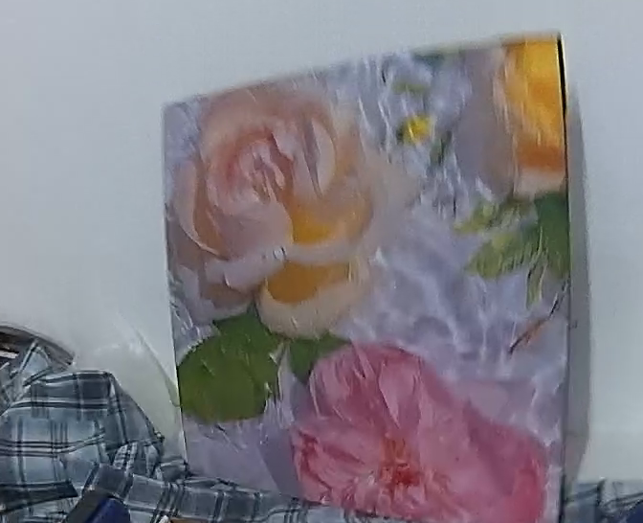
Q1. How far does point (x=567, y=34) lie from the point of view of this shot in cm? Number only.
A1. 33.4

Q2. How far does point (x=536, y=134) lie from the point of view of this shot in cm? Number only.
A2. 30.6

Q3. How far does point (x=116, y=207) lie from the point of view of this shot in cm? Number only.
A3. 54.0

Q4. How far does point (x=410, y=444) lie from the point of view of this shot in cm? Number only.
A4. 35.4

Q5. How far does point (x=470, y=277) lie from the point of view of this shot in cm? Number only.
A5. 33.0

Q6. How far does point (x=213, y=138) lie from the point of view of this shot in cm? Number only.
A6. 42.3

